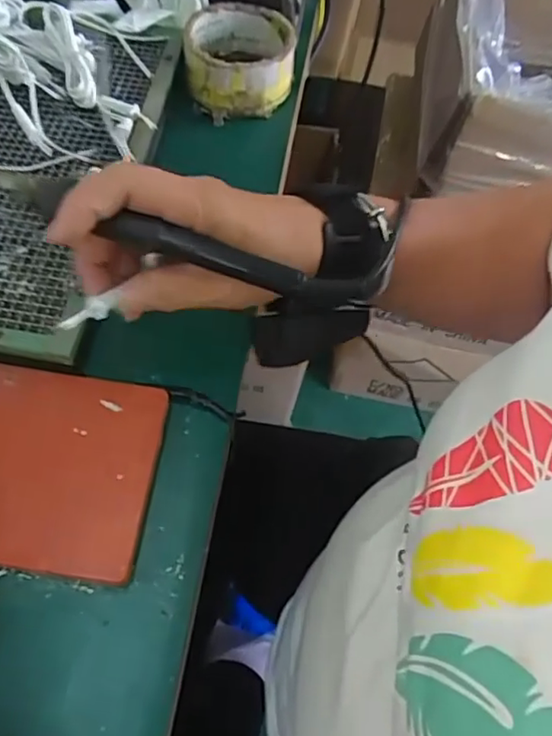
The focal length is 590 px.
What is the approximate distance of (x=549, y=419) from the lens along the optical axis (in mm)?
212

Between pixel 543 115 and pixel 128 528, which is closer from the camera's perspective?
pixel 128 528

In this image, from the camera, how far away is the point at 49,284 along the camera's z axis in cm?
32.7

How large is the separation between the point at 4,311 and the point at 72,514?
0.12 m

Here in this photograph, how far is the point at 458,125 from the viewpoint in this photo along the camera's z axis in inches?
25.44

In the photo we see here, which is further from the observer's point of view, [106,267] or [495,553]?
[106,267]

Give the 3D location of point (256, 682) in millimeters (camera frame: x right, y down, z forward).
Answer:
(-22, 331, 635)

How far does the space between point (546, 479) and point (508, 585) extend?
0.120 ft

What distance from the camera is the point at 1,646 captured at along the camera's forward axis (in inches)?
10.35

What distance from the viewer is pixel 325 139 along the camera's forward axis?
2.912ft

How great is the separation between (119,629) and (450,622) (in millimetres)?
150

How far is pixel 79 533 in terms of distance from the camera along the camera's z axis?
0.28 metres

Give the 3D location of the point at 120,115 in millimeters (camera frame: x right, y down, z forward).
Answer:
(-107, -172, 393)

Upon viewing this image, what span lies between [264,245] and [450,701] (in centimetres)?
18.4

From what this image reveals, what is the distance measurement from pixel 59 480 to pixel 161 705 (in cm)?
11.2

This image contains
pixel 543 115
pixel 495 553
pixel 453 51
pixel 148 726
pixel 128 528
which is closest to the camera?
pixel 495 553

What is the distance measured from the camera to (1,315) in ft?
1.03

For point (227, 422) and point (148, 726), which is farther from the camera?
point (227, 422)

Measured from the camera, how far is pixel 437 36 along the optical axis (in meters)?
0.79

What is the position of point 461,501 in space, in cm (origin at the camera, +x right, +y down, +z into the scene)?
(6.7, 4.8, 22.3)

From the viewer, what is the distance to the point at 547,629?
0.18 m

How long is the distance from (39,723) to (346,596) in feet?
0.49

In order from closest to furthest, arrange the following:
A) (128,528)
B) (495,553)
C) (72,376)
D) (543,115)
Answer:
(495,553) → (128,528) → (72,376) → (543,115)
